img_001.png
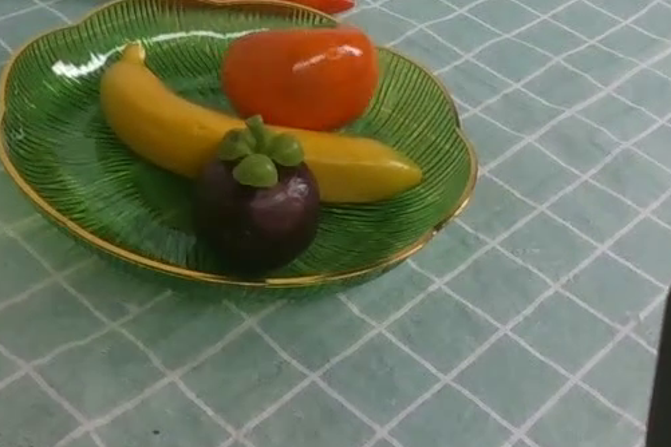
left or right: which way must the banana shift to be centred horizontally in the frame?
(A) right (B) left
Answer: (A) right
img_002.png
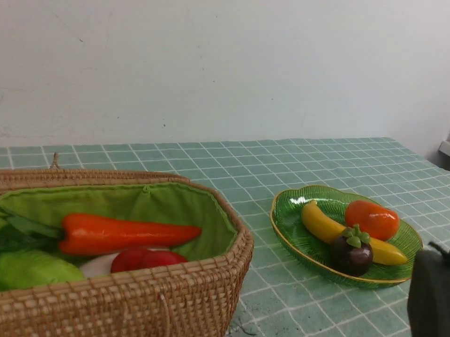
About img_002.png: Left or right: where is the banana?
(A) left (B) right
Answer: (B) right
